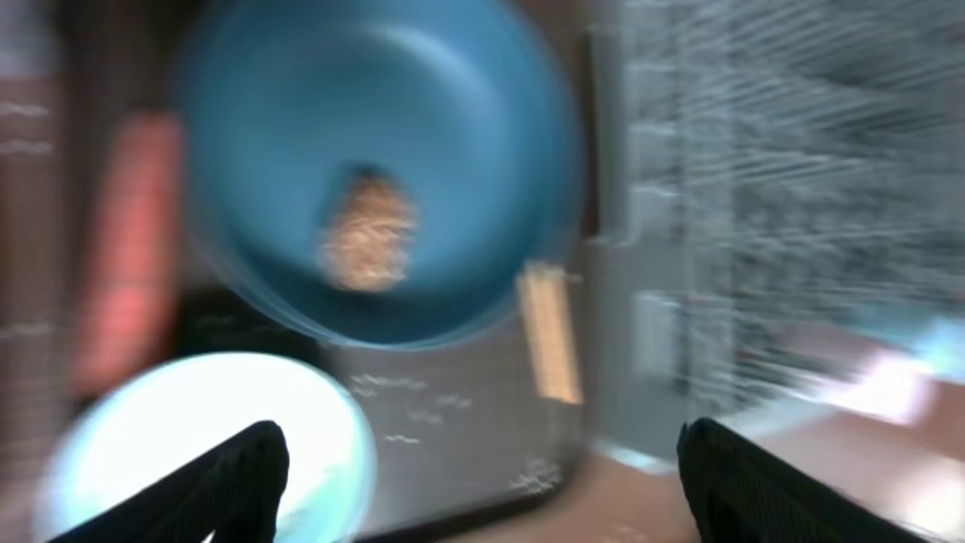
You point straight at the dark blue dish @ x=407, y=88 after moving five centimetres left and four centimetres up.
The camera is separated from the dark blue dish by twenty-nine centimetres.
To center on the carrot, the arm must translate left.
